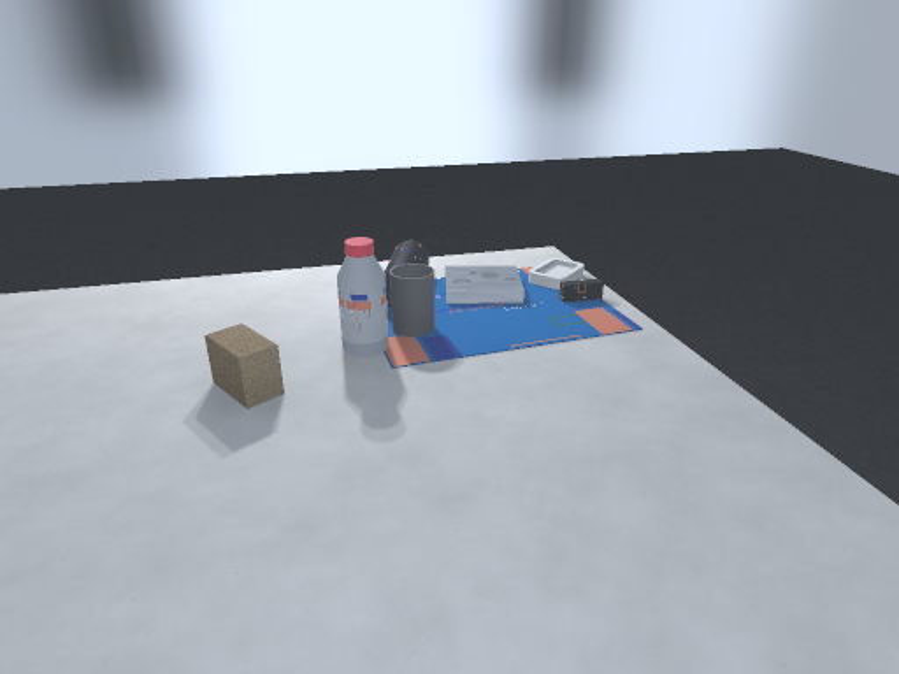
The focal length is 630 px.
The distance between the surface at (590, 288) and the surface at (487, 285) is 136 millimetres.
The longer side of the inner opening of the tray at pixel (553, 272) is 64 millimetres.
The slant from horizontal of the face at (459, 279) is 2°.
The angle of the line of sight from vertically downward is 64°.
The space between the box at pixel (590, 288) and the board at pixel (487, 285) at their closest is 50 millimetres.
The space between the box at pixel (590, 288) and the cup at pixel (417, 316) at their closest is 182 millimetres.
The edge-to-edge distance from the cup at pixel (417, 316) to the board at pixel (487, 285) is 59 millimetres.
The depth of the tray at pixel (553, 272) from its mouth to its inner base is 8 millimetres.
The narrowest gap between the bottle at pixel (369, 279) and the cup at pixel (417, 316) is 18 millimetres.
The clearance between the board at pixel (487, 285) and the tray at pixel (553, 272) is 17 millimetres.
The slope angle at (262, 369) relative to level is 90°.
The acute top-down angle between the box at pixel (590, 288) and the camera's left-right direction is 13°.
